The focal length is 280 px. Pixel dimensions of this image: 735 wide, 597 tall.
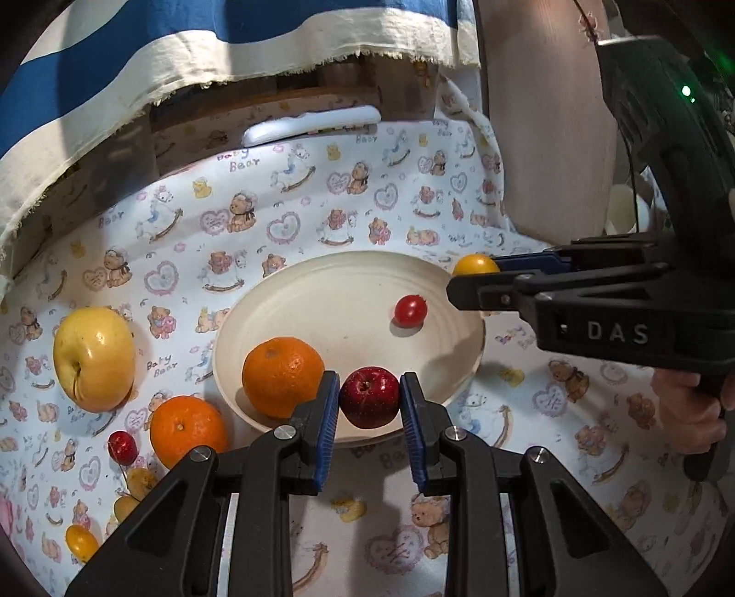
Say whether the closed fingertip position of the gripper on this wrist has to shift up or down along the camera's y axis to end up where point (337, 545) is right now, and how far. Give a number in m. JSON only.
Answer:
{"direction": "down", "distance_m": 0.083}

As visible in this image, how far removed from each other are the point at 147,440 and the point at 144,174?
23.3 cm

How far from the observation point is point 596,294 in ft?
0.221

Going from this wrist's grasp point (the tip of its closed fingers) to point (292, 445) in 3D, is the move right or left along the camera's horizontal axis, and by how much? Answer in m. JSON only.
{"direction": "left", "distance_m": 0.021}

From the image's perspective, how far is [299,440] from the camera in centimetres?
7.4

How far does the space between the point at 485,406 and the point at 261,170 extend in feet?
0.852

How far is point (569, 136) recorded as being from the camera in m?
0.246

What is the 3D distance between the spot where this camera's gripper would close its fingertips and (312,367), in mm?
37

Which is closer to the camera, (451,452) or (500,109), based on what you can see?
(451,452)

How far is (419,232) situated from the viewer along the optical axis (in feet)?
1.171

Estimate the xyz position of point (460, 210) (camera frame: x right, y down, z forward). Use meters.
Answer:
(0.137, -0.141, 0.379)

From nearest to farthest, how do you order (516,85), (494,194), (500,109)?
(516,85)
(500,109)
(494,194)

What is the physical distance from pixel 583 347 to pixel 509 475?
43 mm

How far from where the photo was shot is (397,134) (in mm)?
284

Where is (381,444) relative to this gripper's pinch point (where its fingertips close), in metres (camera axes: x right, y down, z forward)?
(0.009, 0.044, 0.017)

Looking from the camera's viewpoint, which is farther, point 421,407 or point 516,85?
point 516,85

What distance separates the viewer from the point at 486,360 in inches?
7.33

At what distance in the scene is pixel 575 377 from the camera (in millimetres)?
159

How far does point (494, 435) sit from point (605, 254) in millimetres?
122

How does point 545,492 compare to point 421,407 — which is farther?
point 421,407

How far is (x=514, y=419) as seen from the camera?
146mm

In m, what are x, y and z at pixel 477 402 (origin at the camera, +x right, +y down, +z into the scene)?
(0.070, 0.060, 0.161)

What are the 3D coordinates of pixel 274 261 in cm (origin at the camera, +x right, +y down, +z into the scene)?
(-9.4, -4.7, 27.9)

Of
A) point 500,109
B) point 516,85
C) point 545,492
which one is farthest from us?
point 500,109

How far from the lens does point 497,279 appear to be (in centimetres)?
12.1

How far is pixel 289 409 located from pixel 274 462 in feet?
0.269

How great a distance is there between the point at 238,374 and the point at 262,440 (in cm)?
12.2
